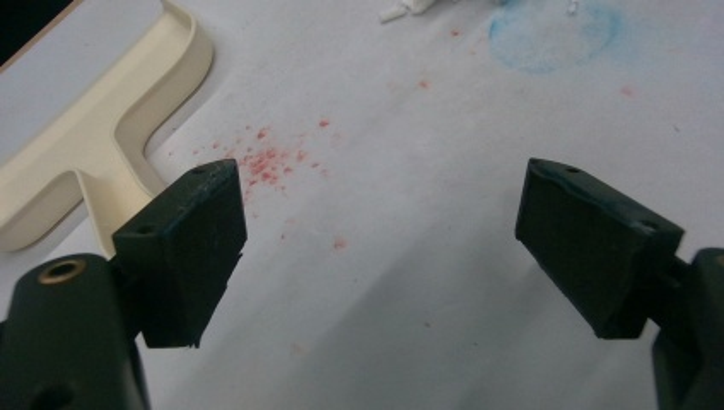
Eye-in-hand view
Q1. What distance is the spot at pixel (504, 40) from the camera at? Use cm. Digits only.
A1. 14.9

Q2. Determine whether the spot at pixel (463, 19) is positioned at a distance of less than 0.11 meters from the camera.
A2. No.

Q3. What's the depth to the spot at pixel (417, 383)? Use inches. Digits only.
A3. 4.2

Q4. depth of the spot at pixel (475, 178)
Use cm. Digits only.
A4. 12.7

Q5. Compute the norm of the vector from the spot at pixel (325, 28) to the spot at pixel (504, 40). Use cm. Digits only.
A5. 9.2

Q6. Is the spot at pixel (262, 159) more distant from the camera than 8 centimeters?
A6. Yes.

